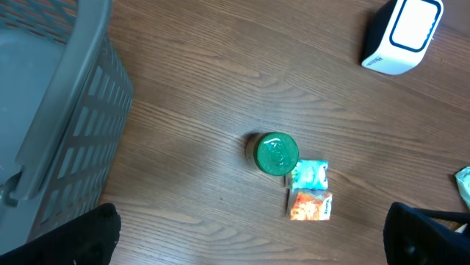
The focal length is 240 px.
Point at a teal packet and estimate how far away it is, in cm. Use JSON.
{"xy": [305, 177], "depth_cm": 41.6}
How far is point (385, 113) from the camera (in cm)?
48.0
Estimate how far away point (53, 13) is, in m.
0.27
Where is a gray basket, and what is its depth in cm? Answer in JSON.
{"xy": [66, 85], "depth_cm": 13.3}
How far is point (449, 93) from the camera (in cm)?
50.5
